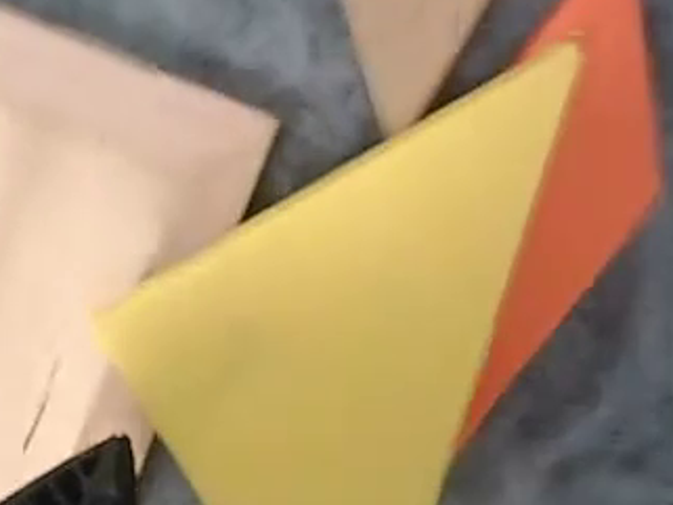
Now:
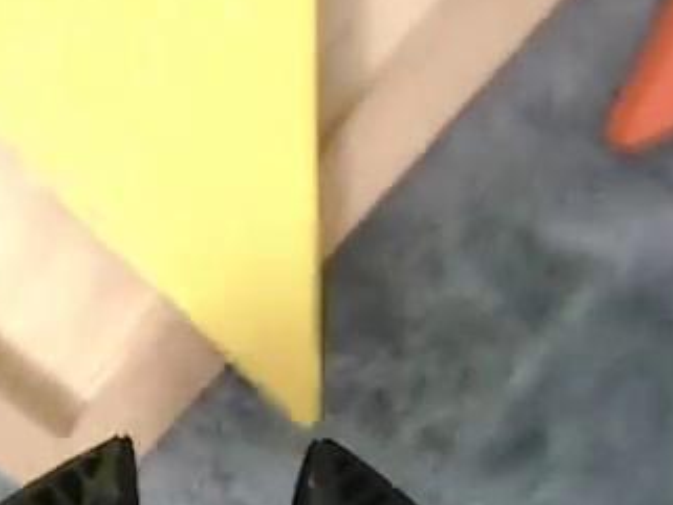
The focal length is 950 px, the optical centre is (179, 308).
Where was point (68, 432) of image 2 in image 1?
out of view
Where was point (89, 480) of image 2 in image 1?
on the gripper
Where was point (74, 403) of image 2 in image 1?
out of view
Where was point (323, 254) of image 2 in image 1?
out of view
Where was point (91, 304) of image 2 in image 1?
out of view
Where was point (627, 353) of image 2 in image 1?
out of view
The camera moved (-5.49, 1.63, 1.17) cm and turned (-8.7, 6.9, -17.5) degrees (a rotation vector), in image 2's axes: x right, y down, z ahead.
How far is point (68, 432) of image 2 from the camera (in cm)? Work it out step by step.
Same point in image 1: out of view, so can't triangulate
Depth by eye ~ 13.9 cm
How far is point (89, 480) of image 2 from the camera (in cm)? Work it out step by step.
Same point in image 1: it moves with the camera, so can't triangulate
Depth by eye ~ 11.3 cm
